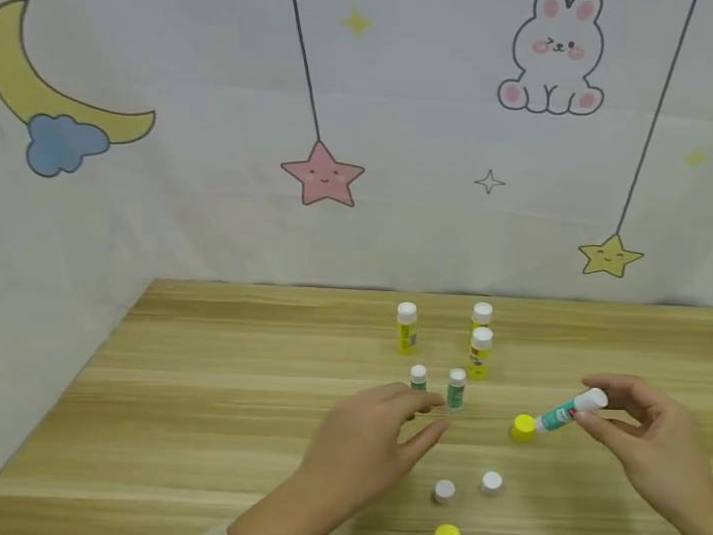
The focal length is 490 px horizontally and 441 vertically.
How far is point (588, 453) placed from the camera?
0.523 meters

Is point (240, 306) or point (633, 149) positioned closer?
point (633, 149)

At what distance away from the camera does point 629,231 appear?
2.000ft

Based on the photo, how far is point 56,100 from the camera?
0.627 metres

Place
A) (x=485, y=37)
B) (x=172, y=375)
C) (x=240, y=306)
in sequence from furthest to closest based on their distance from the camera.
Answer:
(x=240, y=306), (x=172, y=375), (x=485, y=37)

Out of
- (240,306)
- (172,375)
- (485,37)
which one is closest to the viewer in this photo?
(485,37)

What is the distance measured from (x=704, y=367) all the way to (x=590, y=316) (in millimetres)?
167

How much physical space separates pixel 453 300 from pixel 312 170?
29.4 cm

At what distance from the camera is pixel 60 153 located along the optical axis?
641 millimetres

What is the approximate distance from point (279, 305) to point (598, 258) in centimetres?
46.5

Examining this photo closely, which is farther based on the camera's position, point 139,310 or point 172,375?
point 139,310

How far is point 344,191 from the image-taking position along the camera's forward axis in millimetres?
677

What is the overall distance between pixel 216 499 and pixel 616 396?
0.399m

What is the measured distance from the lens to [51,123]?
63.3cm

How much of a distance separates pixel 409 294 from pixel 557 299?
23.0cm

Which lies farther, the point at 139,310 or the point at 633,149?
the point at 139,310

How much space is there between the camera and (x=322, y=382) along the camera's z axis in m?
0.621

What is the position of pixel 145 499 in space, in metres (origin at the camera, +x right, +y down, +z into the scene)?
(-0.197, 0.248, 0.521)

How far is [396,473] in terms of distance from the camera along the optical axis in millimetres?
391

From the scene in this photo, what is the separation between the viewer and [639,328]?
2.121 feet

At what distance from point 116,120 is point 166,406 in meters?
0.375

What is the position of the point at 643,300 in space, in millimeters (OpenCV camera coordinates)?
(436, 55, 686)

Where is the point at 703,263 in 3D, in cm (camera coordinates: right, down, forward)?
(48.8, -0.7, 61.9)
